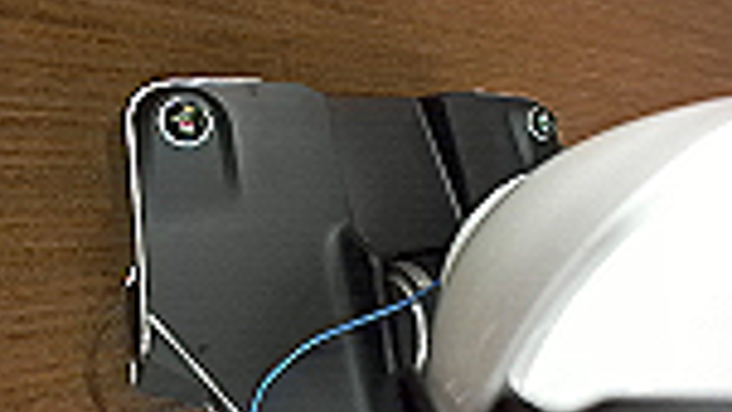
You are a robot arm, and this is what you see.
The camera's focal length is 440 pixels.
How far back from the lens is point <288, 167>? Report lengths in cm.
The depth is 50.9 cm.
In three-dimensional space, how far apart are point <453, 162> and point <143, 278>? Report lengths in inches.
I get 16.9 in.
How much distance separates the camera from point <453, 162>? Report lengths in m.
Estimated at 0.643 m.
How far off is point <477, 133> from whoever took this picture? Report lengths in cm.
Roughly 66.5 cm.
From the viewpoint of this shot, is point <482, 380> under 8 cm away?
Nope
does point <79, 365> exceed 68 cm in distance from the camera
Nope
